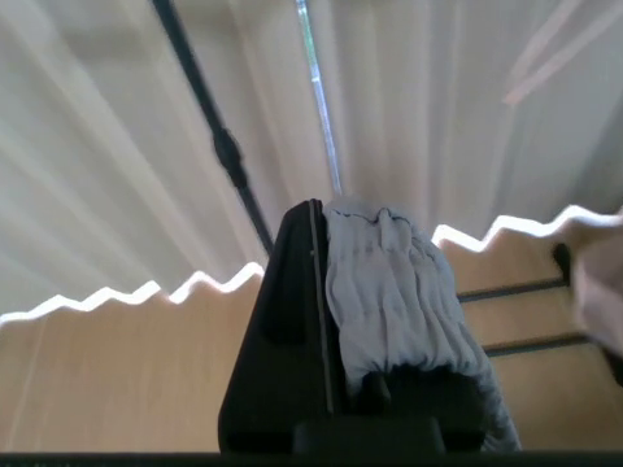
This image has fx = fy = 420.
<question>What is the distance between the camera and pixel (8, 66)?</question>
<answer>27.4 inches</answer>
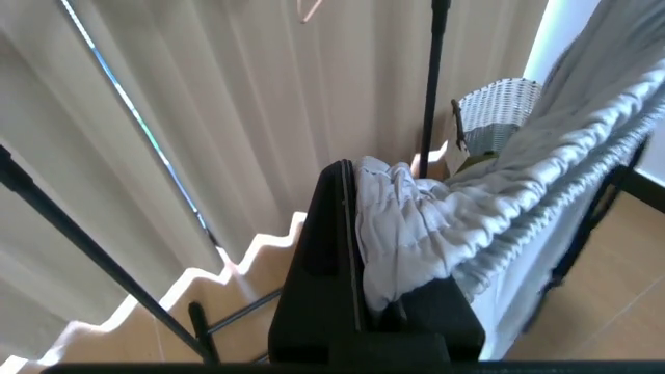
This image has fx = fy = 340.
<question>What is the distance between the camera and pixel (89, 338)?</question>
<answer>40.5 inches</answer>
